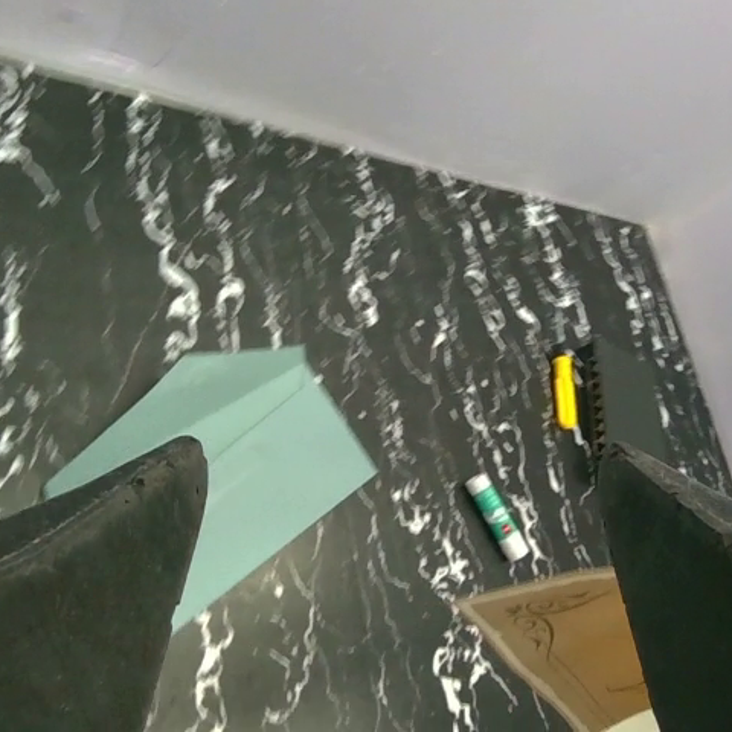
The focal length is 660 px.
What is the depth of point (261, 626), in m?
0.45
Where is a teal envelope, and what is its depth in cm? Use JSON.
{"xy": [244, 400], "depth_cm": 50.5}
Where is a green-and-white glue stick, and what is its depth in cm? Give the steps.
Location: (496, 514)
Endpoints: (474, 476), (520, 557)
Size in pixels = √((520 - 474)² + (557 - 476)²) = 93 px
Actual size ≈ 8.3 cm
Distance = focal length × actual size / size in pixels = 660 × 8.3 / 93 = 58.9 cm
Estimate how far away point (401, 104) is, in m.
0.66
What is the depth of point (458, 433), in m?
0.62
